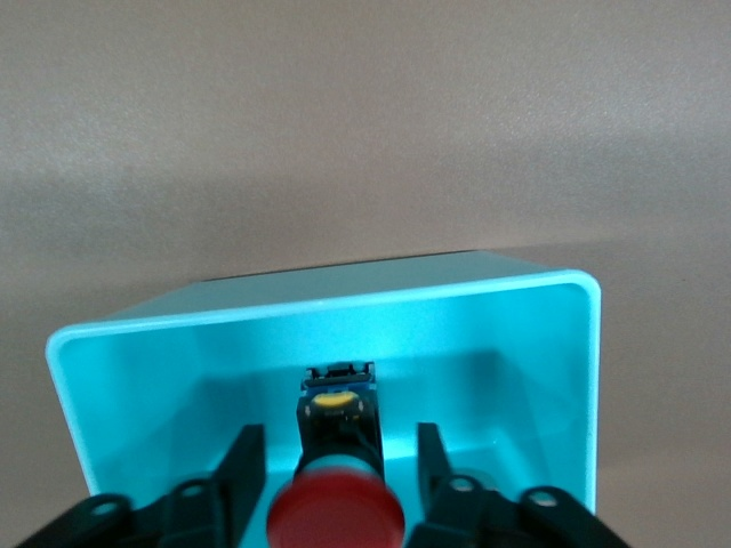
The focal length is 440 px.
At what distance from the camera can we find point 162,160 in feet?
0.548

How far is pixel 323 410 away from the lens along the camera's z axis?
144 mm

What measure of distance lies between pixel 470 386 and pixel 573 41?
0.464ft

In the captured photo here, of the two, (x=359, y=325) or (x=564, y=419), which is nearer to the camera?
(x=564, y=419)

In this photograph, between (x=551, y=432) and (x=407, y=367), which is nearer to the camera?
(x=551, y=432)

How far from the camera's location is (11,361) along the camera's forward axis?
184 millimetres

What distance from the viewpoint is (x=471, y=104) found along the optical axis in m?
0.166

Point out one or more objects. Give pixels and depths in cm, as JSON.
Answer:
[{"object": "red-capped push-button", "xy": [336, 502], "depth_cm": 11.2}, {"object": "cyan bin", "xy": [548, 355], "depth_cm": 14.0}]

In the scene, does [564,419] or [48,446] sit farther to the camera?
[48,446]

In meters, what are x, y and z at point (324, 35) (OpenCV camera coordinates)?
(-0.016, -0.088, 0.159)

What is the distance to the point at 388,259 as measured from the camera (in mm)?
180

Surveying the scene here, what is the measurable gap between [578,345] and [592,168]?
87 millimetres

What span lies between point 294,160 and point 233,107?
0.095 feet

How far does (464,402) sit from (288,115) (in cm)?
13.9

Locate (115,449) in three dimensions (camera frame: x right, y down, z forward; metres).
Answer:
(-0.074, 0.050, 0.128)

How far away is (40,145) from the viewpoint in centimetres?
16.4

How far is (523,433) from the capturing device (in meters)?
0.168

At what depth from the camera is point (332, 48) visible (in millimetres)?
160
